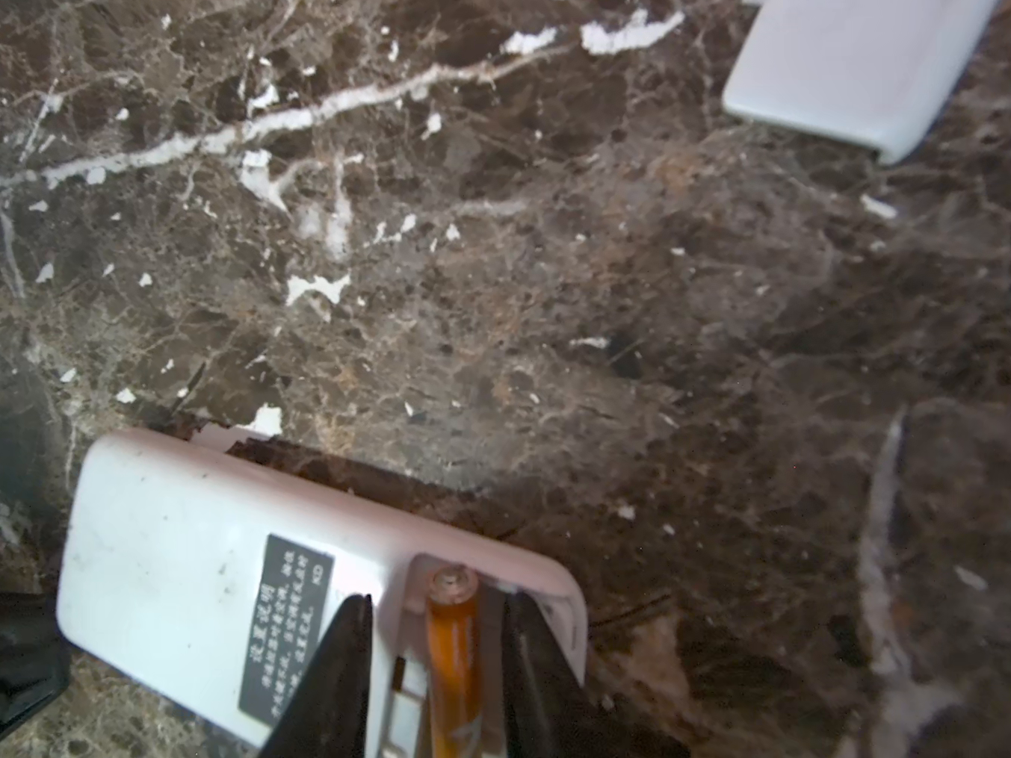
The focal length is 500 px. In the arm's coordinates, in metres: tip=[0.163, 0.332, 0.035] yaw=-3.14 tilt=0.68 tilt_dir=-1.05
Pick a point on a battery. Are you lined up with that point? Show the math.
Battery: at (451, 647)
Where the gripper would land, going straight down: (427, 619)
Offset right in the picture ≈ 0.005 m
Offset up in the picture ≈ -0.004 m
Picture right, in the arm's axes = (cos(yaw), sin(yaw)) = (cos(-3.14), sin(-3.14)) = (-1.000, -0.002)
Picture up, in the arm's axes = (-sin(yaw), cos(yaw)) = (0.002, -1.000)
Move = offset right · picture right + offset up · picture up = 0.005 · (-1.000, -0.002) + (-0.004) · (0.002, -1.000) = (-0.005, 0.004) m
New position = tip + move = (0.163, 0.332) + (-0.005, 0.004) = (0.158, 0.336) m
Length of the move = √((-0.005)² + 0.004²) = 0.006 m
Lined up (within 0.02 m)? 0.006 < 0.02, so yes
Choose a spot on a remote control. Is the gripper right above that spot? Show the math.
Remote control: at (187, 564)
Where the gripper would land, going straight down: (427, 619)
Offset right in the picture ≈ -0.063 m
Offset up in the picture ≈ 0.002 m
Picture right, in the arm's axes = (cos(yaw), sin(yaw)) = (cos(-3.14), sin(-3.14)) = (-1.000, -0.002)
Picture up, in the arm's axes = (-sin(yaw), cos(yaw)) = (0.002, -1.000)
Move = offset right · picture right + offset up · picture up = -0.063 · (-1.000, -0.002) + 0.002 · (0.002, -1.000) = (0.063, -0.002) m
New position = tip + move = (0.163, 0.332) + (0.063, -0.002) = (0.226, 0.330) m
Length of the move = √(0.063² + (-0.002)²) = 0.063 m
Lined up (within 0.02 m)? 0.063 ≥ 0.02, so no
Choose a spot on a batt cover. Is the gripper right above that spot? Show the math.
Batt cover: at (879, 5)
Where the gripper would land, going straight down: (427, 619)
Offset right in the picture ≈ 0.083 m
Offset up in the picture ≈ 0.106 m
Picture right, in the arm's axes = (cos(yaw), sin(yaw)) = (cos(-3.14), sin(-3.14)) = (-1.000, -0.002)
Picture up, in the arm's axes = (-sin(yaw), cos(yaw)) = (0.002, -1.000)
Move = offset right · picture right + offset up · picture up = 0.083 · (-1.000, -0.002) + 0.106 · (0.002, -1.000) = (-0.083, -0.106) m
New position = tip + move = (0.163, 0.332) + (-0.083, -0.106) = (0.080, 0.226) m
Length of the move = √((-0.083)² + (-0.106)²) = 0.135 m
Lined up (within 0.02 m)? 0.135 ≥ 0.02, so no
